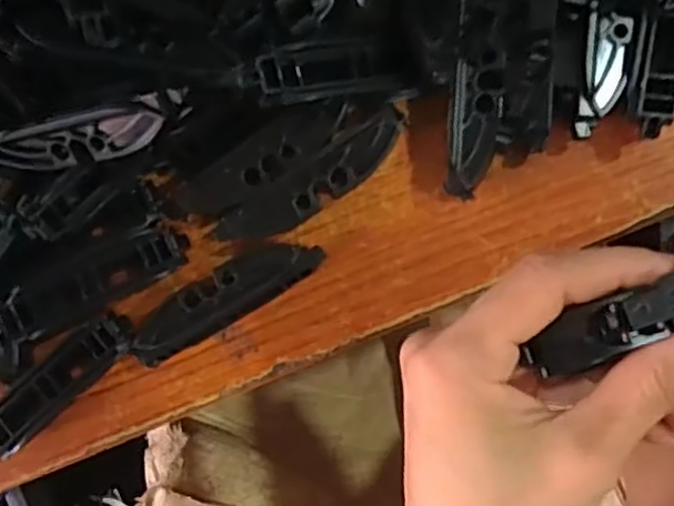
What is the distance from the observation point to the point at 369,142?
270 millimetres

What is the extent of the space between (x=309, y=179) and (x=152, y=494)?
279mm

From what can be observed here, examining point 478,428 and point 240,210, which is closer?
point 478,428

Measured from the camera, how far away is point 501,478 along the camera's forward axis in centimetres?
18.7

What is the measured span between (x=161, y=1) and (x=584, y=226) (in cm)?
16.9

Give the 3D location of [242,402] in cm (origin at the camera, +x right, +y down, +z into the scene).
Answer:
(-7.3, 11.6, 53.0)

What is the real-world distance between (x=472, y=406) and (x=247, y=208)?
120mm

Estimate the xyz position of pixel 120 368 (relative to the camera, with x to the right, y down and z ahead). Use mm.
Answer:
(-89, 49, 285)

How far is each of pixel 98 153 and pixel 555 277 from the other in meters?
0.158

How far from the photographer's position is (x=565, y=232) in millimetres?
276

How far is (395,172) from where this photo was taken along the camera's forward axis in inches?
11.15

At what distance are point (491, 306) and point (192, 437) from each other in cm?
31.7

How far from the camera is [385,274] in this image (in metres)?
0.279

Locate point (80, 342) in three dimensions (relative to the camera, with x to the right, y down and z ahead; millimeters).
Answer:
(-100, 36, 269)

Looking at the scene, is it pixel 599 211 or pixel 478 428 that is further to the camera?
pixel 599 211

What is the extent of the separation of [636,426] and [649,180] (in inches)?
4.57

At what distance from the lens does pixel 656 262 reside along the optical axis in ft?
0.665

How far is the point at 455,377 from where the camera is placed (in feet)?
0.631

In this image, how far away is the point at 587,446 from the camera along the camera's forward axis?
18.7 centimetres

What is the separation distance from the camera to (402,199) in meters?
0.282
